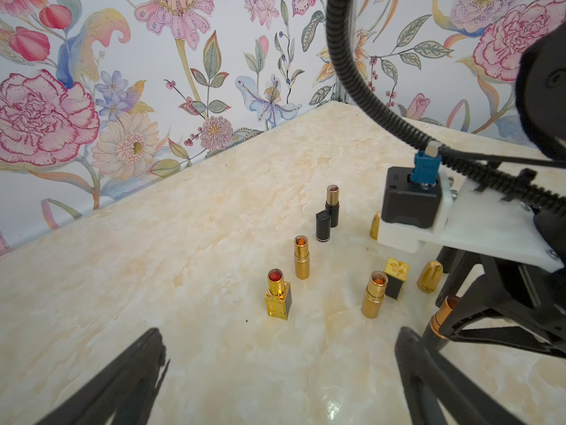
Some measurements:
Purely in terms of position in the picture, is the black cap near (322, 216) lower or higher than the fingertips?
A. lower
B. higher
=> B.
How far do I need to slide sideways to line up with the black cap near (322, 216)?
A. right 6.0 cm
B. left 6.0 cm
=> A.
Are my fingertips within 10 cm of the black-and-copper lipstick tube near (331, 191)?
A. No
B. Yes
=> A.
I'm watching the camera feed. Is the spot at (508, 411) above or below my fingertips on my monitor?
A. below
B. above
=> A.
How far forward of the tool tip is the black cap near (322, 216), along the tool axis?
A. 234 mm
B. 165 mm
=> A.
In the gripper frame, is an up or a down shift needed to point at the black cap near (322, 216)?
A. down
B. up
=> A.
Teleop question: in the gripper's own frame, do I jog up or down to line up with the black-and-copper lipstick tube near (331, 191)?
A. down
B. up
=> A.
